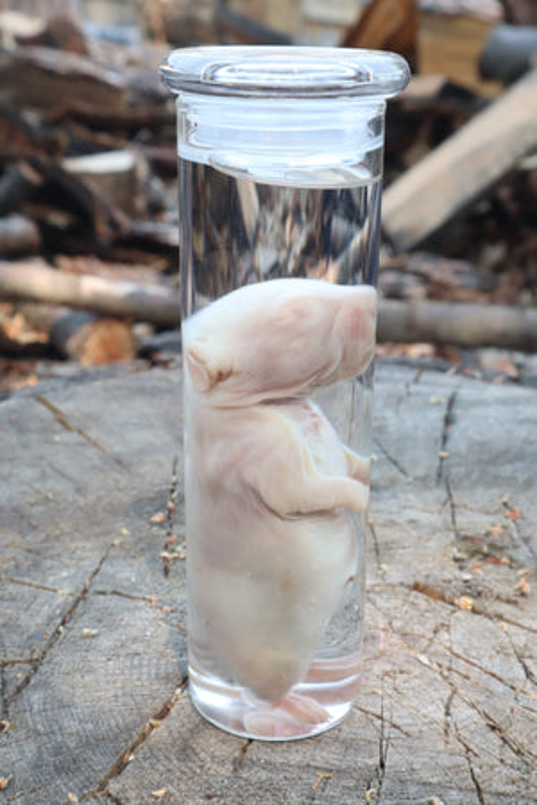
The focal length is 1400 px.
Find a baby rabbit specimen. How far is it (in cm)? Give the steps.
Location: (269, 476)
Edge pixels: (255, 694), (283, 279)
Span in pixels = √((283 - 255)² + (694 - 279)²) = 416 px
Physical span ≈ 9.6 cm
Distance = focal length × physical span / span in pixels = 1400 × 9.6 / 416 = 32.3 cm
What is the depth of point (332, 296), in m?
0.311
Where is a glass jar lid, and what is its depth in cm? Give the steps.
Location: (285, 72)
Edge pixels: (161, 70), (409, 74)
Span in pixels = √((409 - 161)² + (74 - 70)²) = 248 px
Physical span ≈ 5.2 cm
Distance = focal length × physical span / span in pixels = 1400 × 5.2 / 248 = 29.4 cm
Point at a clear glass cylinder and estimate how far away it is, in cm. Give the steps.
Location: (280, 374)
Edge pixels: (274, 739), (280, 47)
Span in pixels = √((280 - 274)² + (739 - 47)²) = 692 px
Physical span ≈ 15.7 cm
Distance = focal length × physical span / span in pixels = 1400 × 15.7 / 692 = 31.8 cm
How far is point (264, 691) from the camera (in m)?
0.330
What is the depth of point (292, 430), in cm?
31.6
